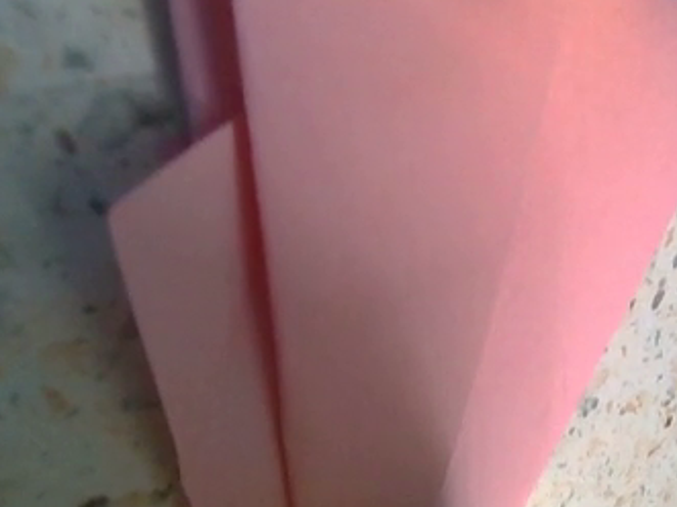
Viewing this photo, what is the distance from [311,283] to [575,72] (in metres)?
0.036

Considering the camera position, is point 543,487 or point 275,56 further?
point 543,487

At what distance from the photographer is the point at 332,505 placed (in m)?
0.077

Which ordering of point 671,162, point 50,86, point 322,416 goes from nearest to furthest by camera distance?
point 50,86
point 322,416
point 671,162

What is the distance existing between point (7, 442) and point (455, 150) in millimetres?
43

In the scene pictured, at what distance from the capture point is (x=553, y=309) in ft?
0.300

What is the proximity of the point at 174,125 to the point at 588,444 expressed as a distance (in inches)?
3.05

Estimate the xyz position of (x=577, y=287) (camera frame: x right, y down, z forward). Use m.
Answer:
(0.029, 0.004, 0.093)

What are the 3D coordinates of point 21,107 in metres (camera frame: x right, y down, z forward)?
(-0.018, -0.009, 0.051)

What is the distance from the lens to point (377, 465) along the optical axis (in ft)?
0.262

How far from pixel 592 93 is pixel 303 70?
0.037 meters

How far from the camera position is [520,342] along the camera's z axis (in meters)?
0.089

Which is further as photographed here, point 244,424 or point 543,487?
point 543,487

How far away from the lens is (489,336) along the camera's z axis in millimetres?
85

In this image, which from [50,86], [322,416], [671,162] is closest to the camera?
[50,86]

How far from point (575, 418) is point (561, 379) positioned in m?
0.010

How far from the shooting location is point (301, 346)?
69 mm

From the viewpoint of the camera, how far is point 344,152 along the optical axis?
2.58 inches

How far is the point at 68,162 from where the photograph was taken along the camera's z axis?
0.053 metres

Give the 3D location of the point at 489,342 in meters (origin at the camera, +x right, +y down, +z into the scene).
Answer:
(0.017, 0.010, 0.086)

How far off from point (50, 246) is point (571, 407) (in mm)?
71

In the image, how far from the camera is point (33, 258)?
5.4cm
